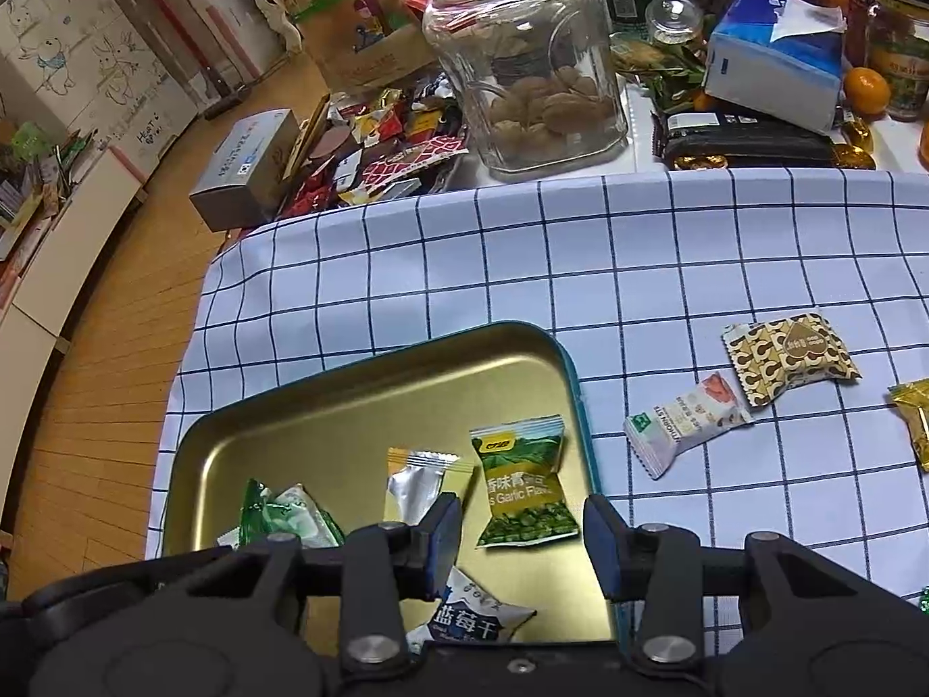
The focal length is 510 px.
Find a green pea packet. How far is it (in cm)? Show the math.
Pixel: (521, 455)
Edge pixels: (511, 422), (529, 545)
Size in pixels = sqrt((529 - 511)**2 + (545 - 422)**2) = 124 px
Real size ~ 6.4 cm
Distance from the camera = focal length * real size / size in pixels = 510 * 6.4 / 124 = 26.3 cm
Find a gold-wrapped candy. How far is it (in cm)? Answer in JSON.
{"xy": [919, 403], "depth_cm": 20.3}
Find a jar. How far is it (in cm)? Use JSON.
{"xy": [517, 30], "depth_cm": 26.0}
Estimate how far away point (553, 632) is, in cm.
22.3
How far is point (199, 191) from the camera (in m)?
0.37
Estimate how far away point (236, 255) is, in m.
0.35
